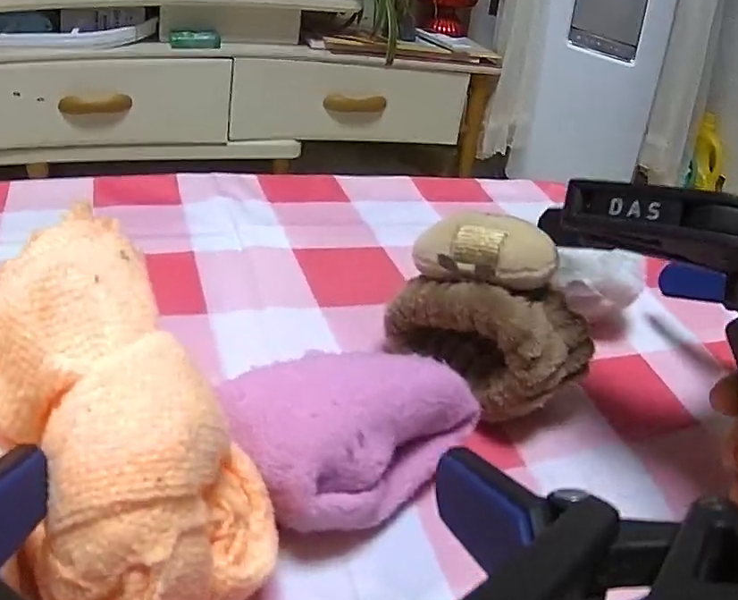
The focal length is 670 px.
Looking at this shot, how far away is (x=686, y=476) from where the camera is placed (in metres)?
0.244

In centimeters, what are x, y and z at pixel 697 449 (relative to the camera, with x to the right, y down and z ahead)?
(14.4, 6.2, 25.8)

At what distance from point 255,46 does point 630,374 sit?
105.0 cm

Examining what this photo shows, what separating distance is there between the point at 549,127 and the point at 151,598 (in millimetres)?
1374

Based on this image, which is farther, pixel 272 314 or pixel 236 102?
pixel 236 102

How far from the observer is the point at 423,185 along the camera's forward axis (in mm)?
434

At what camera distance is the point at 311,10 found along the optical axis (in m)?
1.159

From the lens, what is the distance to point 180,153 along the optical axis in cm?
119.5

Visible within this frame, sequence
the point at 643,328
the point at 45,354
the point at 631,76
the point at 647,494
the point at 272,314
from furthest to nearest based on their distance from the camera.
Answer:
the point at 631,76, the point at 643,328, the point at 272,314, the point at 647,494, the point at 45,354

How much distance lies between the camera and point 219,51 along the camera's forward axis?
3.681ft

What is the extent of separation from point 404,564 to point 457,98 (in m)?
1.264

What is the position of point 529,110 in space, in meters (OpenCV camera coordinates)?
(0.350, -0.395, 1.351)

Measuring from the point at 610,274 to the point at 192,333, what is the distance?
18.9 centimetres

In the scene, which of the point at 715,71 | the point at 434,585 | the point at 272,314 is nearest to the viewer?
the point at 434,585

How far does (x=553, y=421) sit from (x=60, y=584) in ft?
0.645

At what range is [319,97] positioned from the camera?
123.7 centimetres

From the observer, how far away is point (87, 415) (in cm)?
11.7

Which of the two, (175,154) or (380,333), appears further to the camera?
(175,154)

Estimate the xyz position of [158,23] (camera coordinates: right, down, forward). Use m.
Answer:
(-0.375, -0.517, 1.120)

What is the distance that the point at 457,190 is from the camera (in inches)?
17.27

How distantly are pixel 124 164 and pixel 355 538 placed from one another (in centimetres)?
116.5

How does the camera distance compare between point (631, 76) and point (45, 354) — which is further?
point (631, 76)

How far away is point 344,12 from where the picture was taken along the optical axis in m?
1.183
